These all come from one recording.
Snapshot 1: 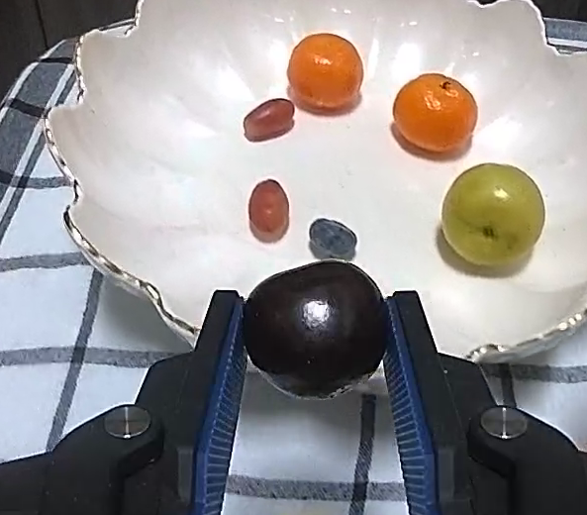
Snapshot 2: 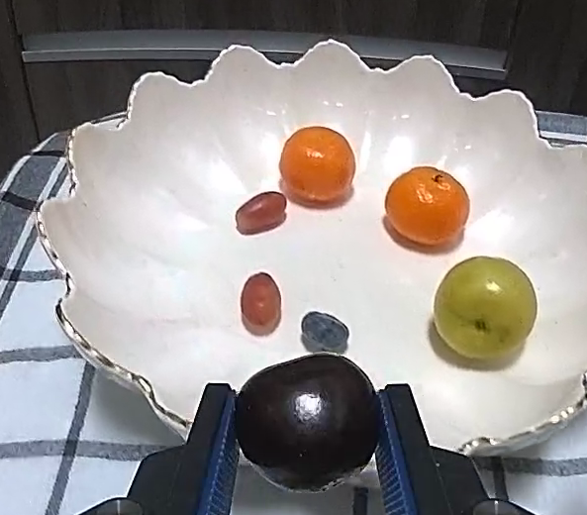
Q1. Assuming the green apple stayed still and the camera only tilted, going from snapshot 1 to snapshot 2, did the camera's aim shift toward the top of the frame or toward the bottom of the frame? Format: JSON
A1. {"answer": "toward the top of the frame"}

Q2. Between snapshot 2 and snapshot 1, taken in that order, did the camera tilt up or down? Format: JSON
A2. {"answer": "down"}

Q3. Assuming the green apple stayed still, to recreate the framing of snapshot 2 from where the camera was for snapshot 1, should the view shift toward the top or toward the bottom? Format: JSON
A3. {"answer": "toward the top"}

